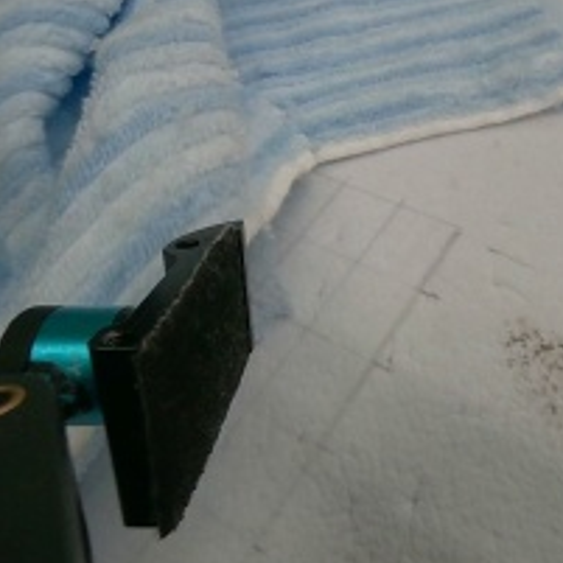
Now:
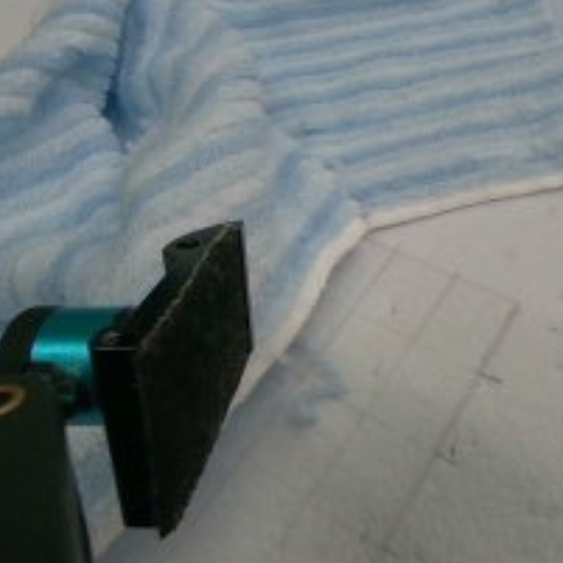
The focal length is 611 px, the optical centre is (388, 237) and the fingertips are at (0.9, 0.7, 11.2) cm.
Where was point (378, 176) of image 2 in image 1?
[328, 113]
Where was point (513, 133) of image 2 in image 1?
[462, 72]
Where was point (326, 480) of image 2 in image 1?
[268, 388]
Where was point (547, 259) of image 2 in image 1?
[489, 186]
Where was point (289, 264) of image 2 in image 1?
[238, 193]
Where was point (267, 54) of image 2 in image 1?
[225, 5]
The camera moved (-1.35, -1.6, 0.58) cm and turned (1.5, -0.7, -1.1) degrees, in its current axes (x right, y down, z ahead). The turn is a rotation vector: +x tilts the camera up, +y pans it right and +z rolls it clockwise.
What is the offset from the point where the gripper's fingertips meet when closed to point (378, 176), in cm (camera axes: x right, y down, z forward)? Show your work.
In image 1: (328, 113)
Lens distortion: small
Without the rotation = (328, 113) rotated by (-1.5, 0.7, 1.1) degrees = (338, 129)
Parallax in y = 129 - 176 = -47 px
Pixels from centre = 129 - 237 = -108 px
Depth = (focal length · move down - pixels from centre · move ahead) / parallax = (611 · (-1.6) - (-108) · 0.58) / (-47) = (-977.6 - (-62.64)) / (-47) = -914.96 / (-47) = 19.5 cm
Right of the camera = (x - centre x) · depth / focal length = (378 - 388) · 19.5 / 611 = -0.3 cm
Down from the camera = (y - centre y) · depth / focal length = (176 - 237) · 19.5 / 611 = -1.9 cm
Offset = (right, down, depth) - fingertips = (-0.3, -1.9, 19.5) - (0.9, 0.7, 11.2) = (-1.2, -2.6, 8.3) cm
Would closing now pinch that exact spot? no
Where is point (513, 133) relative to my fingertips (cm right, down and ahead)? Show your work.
In image 1: (462, 72)
Lens distortion: small
Without the rotation = (462, 72) rotated by (-1.5, 0.7, 1.1) degrees = (472, 90)
Parallax in y = 90 - 133 = -43 px
Pixels from centre = 90 - 237 = -147 px
Depth = (focal length · move down - pixels from centre · move ahead) / parallax = (611 · (-1.6) - (-147) · 0.58) / (-43) = (-977.6 - (-85.26)) / (-43) = -892.34 / (-43) = 20.8 cm
Right of the camera = (x - centre x) · depth / focal length = (513 - 388) · 20.8 / 611 = 4.3 cm
Down from the camera = (y - centre y) · depth / focal length = (133 - 237) · 20.8 / 611 = -3.5 cm
Offset = (right, down, depth) - fingertips = (4.3, -3.5, 20.8) - (0.9, 0.7, 11.2) = (3.4, -4.2, 9.6) cm
Would closing now pinch that exact spot? no
